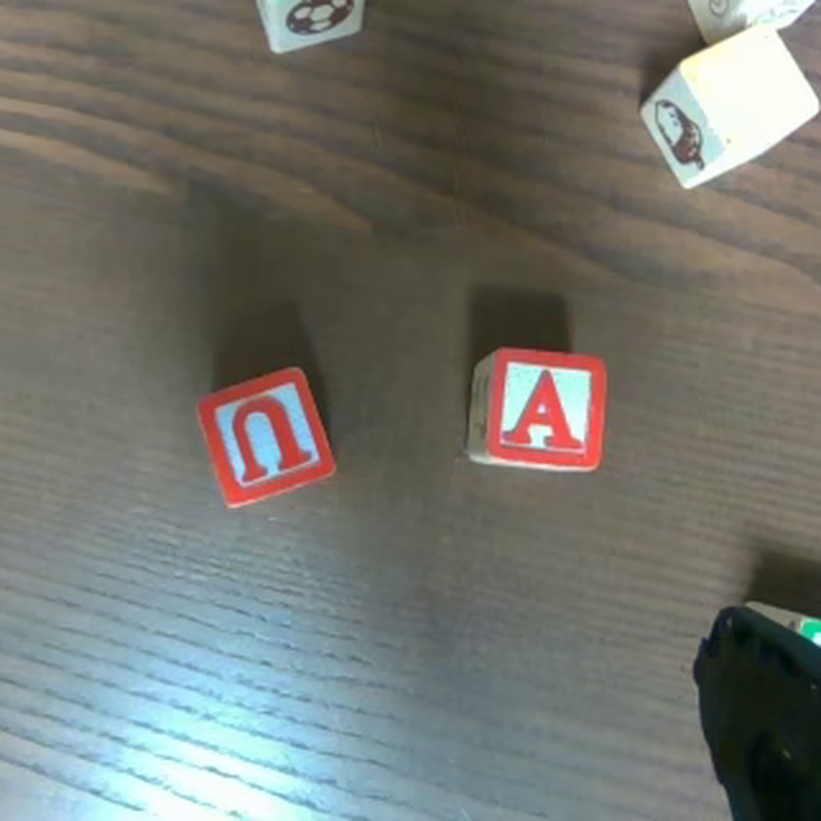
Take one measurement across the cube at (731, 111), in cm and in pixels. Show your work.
Real size: about 3.3 cm
Opposite edges: (699, 54), (757, 156)
Apparent size = sqrt((757 - 699)^2 + (156 - 54)^2) = 117 px
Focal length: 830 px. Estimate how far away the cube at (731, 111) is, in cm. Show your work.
Depth = focal length * real size / apparent size = 830 * 3.3 / 117 = 23.4 cm
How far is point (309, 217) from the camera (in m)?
0.257
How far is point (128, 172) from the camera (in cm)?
26.0
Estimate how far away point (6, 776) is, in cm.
23.6
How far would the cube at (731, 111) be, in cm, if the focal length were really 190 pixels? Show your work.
Depth = focal length * real size / apparent size = 190 * 3.3 / 117 = 5.4 cm
